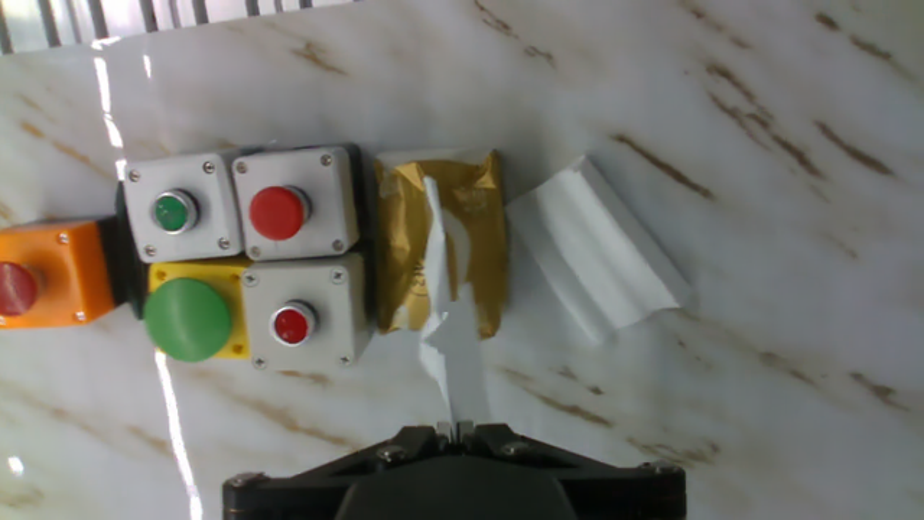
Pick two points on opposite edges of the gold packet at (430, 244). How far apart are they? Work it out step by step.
Physical span ≈ 9.2 cm
Opposite edges: (378, 245), (505, 244)
Apparent span = √((505 − 378)² + (245 − 244)²) = 127 px
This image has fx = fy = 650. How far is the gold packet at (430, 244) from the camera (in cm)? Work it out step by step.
Depth = focal length × physical span / apparent span = 650 × 9.2 / 127 = 47.1 cm
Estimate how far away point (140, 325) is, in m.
0.539
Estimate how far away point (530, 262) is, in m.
0.500
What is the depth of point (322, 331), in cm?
44.0
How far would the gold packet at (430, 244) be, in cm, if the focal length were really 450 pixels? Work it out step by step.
Depth = focal length × physical span / apparent span = 450 × 9.2 / 127 = 32.6 cm
